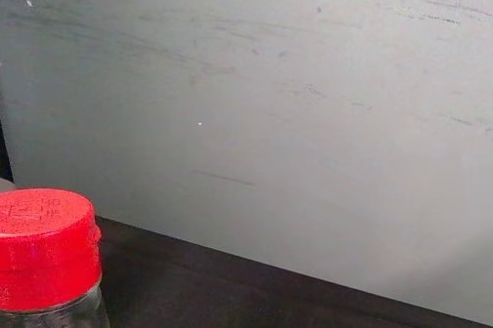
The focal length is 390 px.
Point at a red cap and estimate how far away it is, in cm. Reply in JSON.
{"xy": [45, 229], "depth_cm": 9.3}
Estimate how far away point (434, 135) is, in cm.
59.0
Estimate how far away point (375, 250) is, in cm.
69.3
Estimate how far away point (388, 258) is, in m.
0.69
